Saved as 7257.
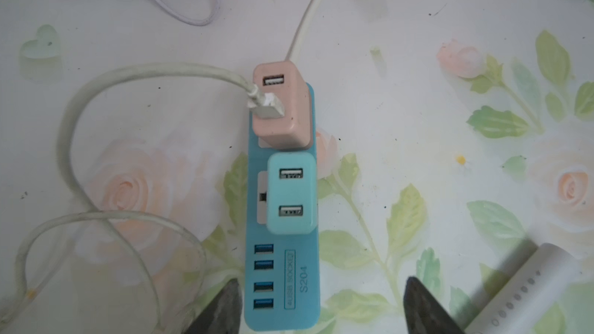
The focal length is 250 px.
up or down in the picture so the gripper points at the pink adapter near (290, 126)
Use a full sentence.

In the wrist camera frame, the gripper points at the pink adapter near (290, 126) by going up.

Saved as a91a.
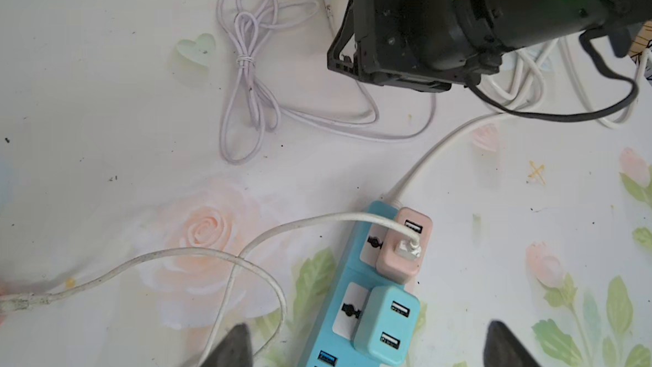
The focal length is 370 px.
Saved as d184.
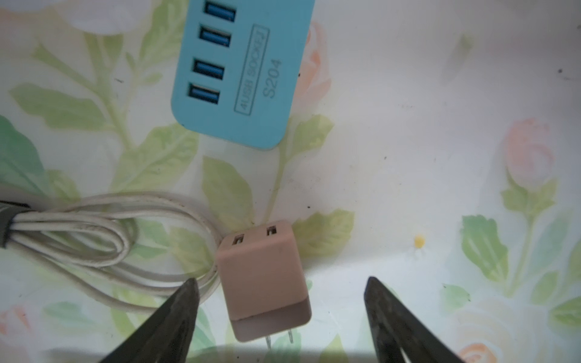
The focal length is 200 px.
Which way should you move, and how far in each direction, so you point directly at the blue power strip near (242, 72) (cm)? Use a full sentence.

To point right at the blue power strip near (242, 72), I need to shift 1.8 centimeters to the left and 8.6 centimeters up.

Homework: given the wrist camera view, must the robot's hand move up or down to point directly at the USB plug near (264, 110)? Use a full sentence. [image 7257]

In the wrist camera frame, the gripper points at the USB plug near (264, 110) by going up.

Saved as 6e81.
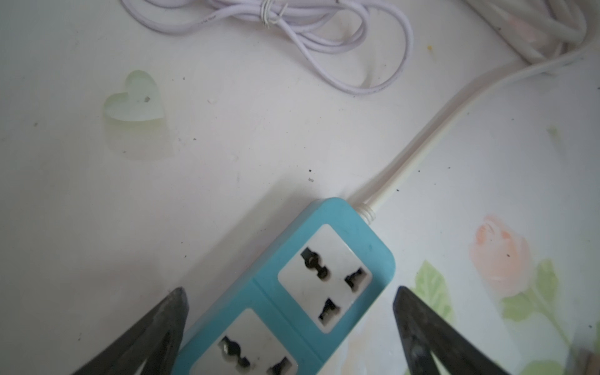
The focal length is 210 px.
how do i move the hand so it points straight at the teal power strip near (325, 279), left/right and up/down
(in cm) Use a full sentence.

Lining the jaws up with the teal power strip near (325, 279) requires a translation of 1.5 centimeters to the right and 0.2 centimeters up.

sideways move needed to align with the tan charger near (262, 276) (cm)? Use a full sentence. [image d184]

The lateral move that lines the hand up with the tan charger near (262, 276) is 1.1 centimeters to the left.

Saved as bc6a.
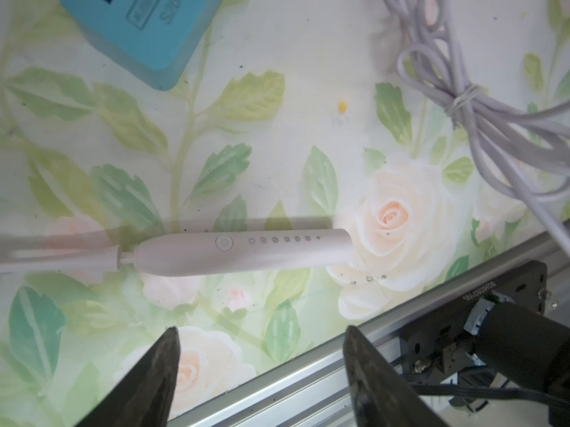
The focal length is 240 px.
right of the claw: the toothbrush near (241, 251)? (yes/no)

no

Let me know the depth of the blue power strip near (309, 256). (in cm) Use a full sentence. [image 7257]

The camera is separated from the blue power strip near (309, 256) by 16.6 centimeters.

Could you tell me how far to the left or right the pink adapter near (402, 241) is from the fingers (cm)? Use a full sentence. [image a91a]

The side-to-side move that centers the gripper on the pink adapter near (402, 241) is 1.9 centimeters to the right.

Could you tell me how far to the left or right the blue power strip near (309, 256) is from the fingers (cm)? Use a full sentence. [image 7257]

Measured sideways from the fingers, the position of the blue power strip near (309, 256) is 1.1 centimeters to the left.

